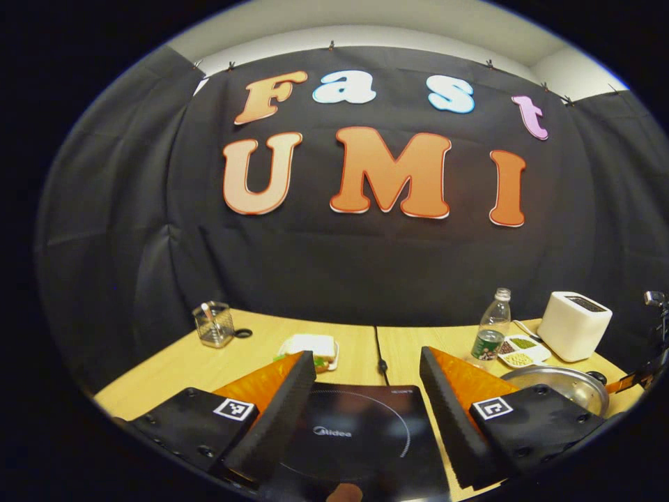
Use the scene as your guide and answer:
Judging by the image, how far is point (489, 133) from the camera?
1.645ft

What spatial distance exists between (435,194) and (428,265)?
0.24 meters

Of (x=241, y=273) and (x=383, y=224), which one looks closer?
(x=383, y=224)

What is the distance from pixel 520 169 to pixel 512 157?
51 millimetres

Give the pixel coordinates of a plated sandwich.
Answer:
(313,347)

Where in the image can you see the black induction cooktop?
(355, 432)

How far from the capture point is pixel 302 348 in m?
0.43

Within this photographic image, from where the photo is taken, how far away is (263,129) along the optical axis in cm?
66.6

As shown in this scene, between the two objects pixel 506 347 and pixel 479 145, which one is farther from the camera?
pixel 479 145

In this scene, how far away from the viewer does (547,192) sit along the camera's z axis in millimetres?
459

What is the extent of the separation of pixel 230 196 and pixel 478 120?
3.007ft

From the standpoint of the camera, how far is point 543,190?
0.47 meters

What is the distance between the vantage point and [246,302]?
784 mm

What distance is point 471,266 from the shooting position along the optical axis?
1.965ft

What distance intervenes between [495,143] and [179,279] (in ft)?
4.13

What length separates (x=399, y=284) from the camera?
66.0 cm

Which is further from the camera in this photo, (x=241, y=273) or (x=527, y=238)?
(x=241, y=273)

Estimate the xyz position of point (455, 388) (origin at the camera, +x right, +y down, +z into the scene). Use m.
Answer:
(0.055, 0.076, 0.075)

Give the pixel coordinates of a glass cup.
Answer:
[214, 324]

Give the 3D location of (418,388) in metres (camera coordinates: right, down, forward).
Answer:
(0.135, 0.268, 0.293)

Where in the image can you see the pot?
(561, 387)
